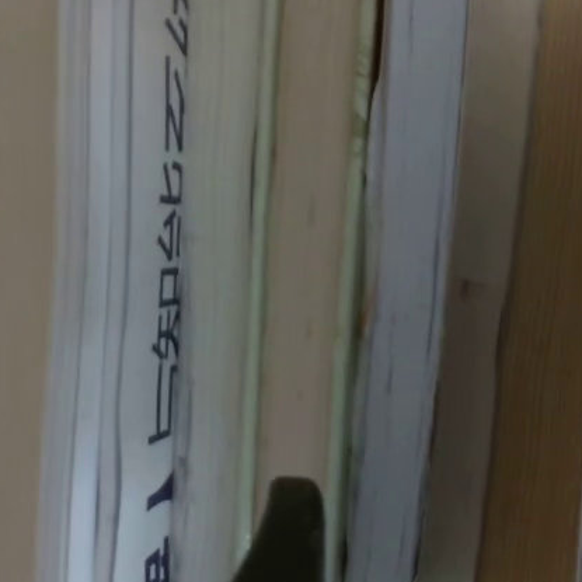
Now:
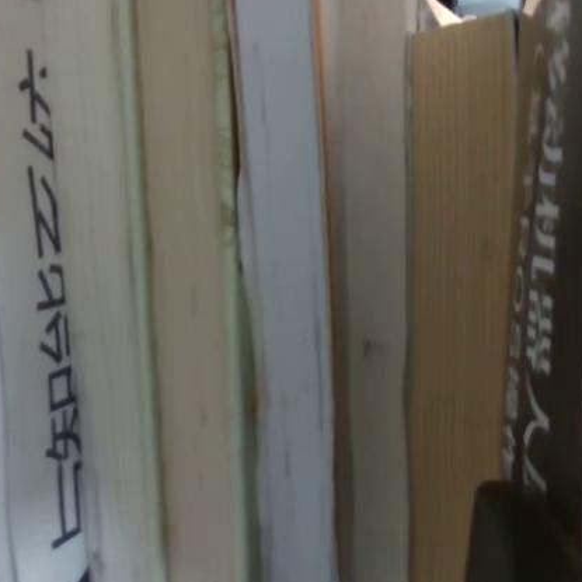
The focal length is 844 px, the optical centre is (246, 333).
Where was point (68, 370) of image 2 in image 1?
[175, 271]
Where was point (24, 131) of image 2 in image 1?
[166, 19]
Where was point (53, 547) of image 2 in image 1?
[149, 443]
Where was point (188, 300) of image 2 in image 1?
[307, 209]
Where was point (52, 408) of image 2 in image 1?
[160, 305]
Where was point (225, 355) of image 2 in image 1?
[338, 267]
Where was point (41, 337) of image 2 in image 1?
[159, 230]
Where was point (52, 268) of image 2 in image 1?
[174, 165]
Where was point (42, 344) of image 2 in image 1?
[160, 237]
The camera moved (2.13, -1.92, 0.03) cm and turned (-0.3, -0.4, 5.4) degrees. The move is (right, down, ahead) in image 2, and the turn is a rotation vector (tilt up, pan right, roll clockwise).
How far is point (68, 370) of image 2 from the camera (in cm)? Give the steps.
Same point in image 1: (175, 271)
Lens distortion: small
Without the rotation = (175, 271) rotated by (0.3, 0.4, -5.4) degrees = (175, 273)
Parallax in x = 175 - 68 = 107 px
Pixels from centre = 175 - 246 = -71 px
Depth = (focal length × move right - pixels from centre × move ahead) / parallax = (844 × 2.13 - (-71) × 0.03) / 107 = (1797.72 - (-2.13)) / 107 = 1799.85 / 107 = 16.8 cm
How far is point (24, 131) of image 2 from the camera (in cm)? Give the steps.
Same point in image 1: (166, 19)
Lens distortion: small
Without the rotation = (166, 19) rotated by (0.3, 0.4, -5.4) degrees = (142, 23)
Parallax in x = 142 - 24 = 118 px
Pixels from centre = 142 - 246 = -104 px
Depth = (focal length × move right - pixels from centre × move ahead) / parallax = (844 × 2.13 - (-104) × 0.03) / 118 = (1797.72 - (-3.12)) / 118 = 1800.84 / 118 = 15.3 cm
